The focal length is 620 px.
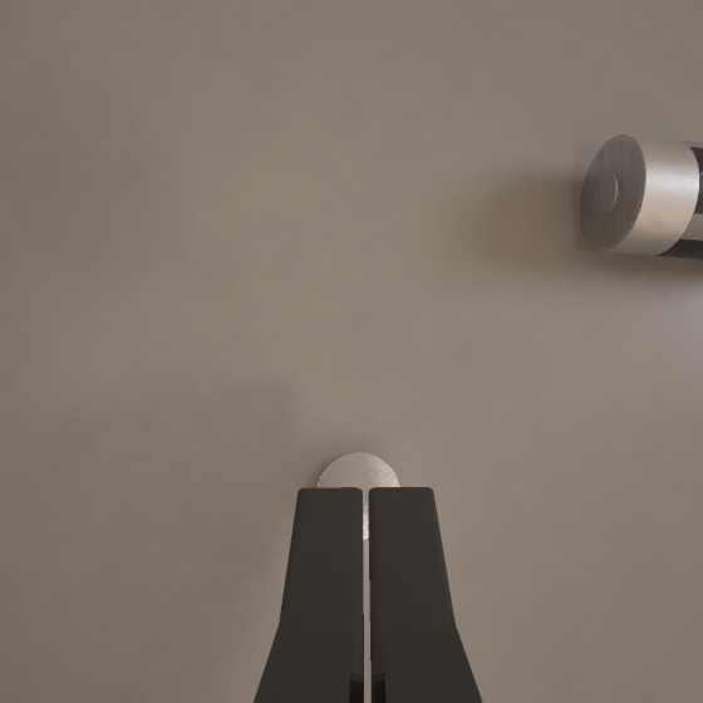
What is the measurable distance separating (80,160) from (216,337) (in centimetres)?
6.1

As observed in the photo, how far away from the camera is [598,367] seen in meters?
0.192

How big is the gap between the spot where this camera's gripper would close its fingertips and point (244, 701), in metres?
0.105

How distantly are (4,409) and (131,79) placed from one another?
0.097 m

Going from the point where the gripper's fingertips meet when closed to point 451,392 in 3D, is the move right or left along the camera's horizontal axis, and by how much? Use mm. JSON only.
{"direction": "right", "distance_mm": 27}

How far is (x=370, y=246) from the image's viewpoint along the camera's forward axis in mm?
183

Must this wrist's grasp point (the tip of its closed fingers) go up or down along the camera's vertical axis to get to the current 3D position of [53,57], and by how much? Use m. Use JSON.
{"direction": "up", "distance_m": 0.105}

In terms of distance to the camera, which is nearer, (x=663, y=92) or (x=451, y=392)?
(x=451, y=392)

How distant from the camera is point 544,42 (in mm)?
197

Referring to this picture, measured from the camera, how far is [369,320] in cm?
18.1

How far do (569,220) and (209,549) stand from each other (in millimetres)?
145

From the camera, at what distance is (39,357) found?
0.165 metres

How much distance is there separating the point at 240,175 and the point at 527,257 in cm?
9.0

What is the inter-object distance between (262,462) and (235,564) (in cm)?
2.8

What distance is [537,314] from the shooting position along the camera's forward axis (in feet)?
0.623

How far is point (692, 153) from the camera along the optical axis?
6.59 inches

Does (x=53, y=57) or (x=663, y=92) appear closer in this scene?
(x=53, y=57)

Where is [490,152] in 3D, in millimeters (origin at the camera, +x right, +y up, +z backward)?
(43, 62, -191)

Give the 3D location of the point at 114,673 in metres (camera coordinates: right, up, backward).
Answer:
(-0.062, -0.084, -0.162)

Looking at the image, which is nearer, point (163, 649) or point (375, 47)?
point (163, 649)

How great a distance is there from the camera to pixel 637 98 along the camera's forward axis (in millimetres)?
201

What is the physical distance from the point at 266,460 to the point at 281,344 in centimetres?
3.3

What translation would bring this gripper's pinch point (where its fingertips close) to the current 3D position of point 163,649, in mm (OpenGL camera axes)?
(-52, -55, -69)

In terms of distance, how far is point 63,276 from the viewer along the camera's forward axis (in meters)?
0.167

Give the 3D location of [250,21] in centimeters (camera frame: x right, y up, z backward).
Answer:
(-3.0, 9.7, -18.2)
